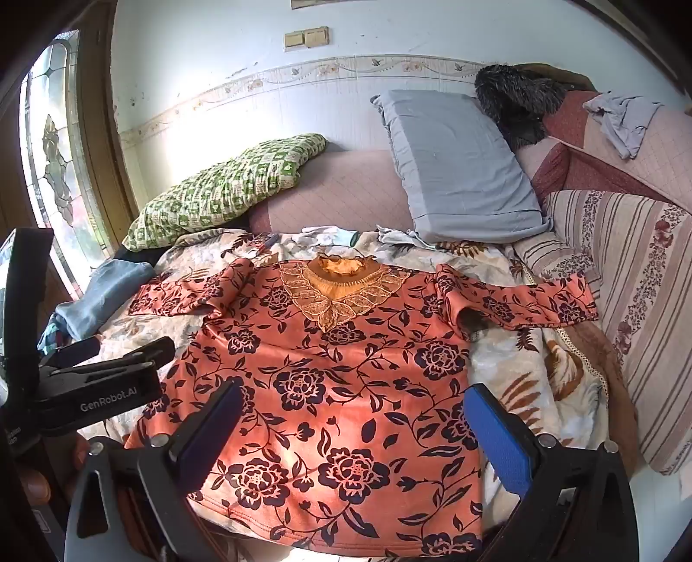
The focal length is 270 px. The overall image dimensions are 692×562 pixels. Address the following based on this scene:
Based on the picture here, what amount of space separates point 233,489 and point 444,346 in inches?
14.38

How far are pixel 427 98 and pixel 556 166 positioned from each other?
1.485 feet

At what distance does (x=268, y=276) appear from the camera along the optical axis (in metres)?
0.59

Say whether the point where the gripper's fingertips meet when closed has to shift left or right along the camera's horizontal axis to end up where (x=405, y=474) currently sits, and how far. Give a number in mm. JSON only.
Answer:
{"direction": "right", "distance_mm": 63}

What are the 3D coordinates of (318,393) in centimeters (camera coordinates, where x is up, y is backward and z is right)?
(-12.3, -35.2, -4.5)

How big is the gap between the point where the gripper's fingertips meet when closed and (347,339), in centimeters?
31.3

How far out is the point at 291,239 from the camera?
73.3 cm

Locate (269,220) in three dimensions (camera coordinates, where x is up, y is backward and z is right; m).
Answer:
(0.263, -0.776, -0.255)

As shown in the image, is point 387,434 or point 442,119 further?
point 442,119

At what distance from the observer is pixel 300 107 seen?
0.80 metres

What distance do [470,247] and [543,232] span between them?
0.750ft

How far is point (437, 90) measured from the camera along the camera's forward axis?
2.281 ft

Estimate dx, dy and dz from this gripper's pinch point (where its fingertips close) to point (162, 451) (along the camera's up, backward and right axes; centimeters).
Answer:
(-0.9, 7.1, -5.9)

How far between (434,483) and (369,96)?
1.09 metres

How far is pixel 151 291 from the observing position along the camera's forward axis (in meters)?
0.59

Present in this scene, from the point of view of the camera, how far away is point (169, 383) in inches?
13.83

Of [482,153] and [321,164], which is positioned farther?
[321,164]

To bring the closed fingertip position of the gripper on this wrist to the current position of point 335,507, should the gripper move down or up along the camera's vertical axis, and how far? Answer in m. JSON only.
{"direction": "down", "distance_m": 0.193}

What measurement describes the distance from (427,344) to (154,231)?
0.87 metres

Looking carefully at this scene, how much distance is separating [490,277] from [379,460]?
1.505 feet

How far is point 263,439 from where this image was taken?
0.983 feet

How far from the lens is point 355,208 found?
28.32 inches

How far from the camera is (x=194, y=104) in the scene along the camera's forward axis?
0.77m

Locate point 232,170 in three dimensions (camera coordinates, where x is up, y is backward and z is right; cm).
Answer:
(41.2, -68.6, -36.5)

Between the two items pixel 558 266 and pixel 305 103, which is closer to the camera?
pixel 558 266

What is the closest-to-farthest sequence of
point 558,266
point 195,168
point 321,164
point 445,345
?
point 445,345 < point 558,266 < point 321,164 < point 195,168

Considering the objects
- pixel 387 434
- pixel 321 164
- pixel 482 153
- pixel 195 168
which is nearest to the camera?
pixel 387 434
